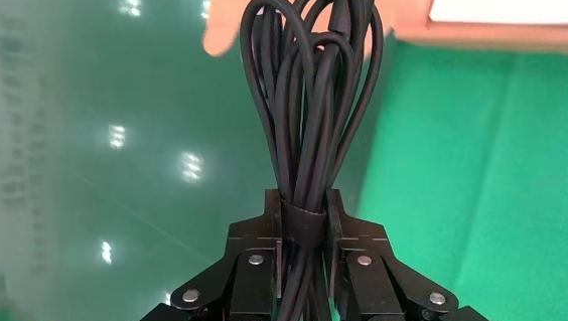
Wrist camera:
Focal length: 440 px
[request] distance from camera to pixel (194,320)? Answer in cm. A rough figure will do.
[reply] 10 cm
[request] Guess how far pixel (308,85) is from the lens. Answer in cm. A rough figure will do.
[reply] 14 cm
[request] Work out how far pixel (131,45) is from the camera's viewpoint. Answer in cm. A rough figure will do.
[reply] 70 cm
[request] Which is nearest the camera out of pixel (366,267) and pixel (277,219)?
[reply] pixel (366,267)
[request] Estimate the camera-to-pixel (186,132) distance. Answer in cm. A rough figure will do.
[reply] 61 cm
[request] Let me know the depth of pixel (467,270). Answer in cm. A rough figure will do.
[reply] 37 cm
